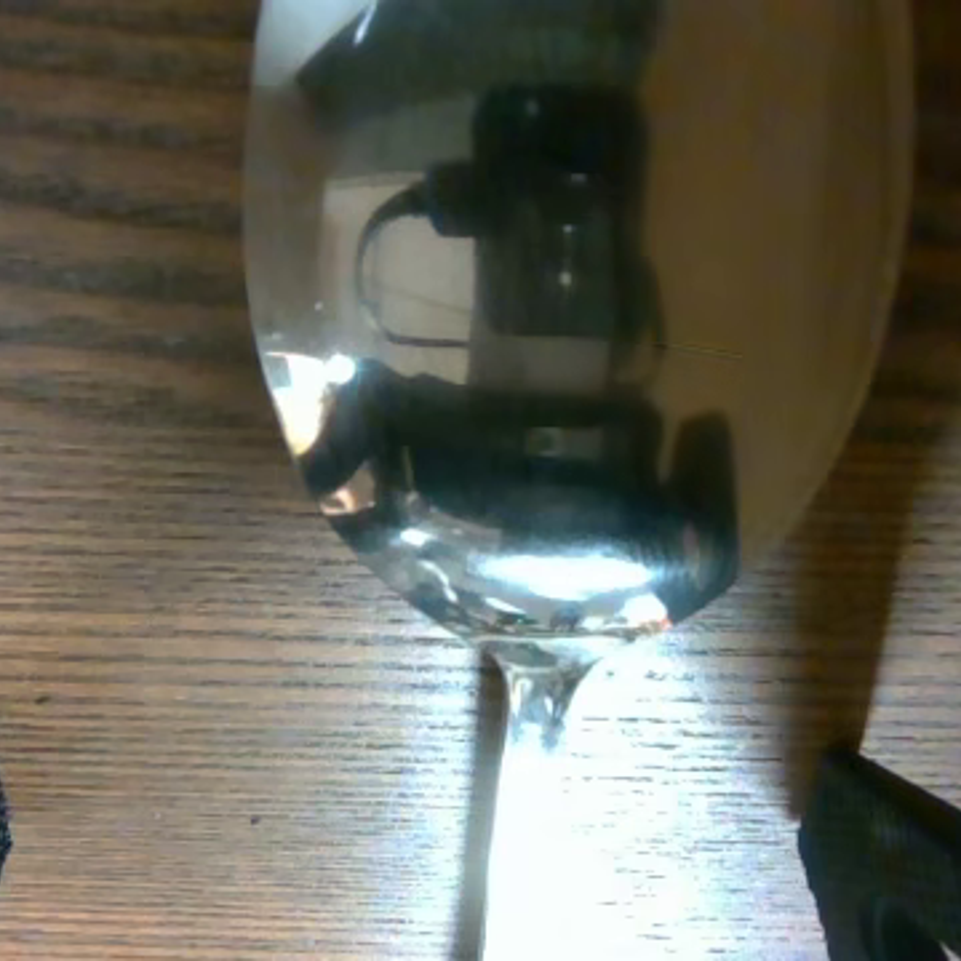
Prompt: In this image, is the spoon less than 0.04m from the tips of the fingers? Write 1 for yes and 0 for no.
Response: 0

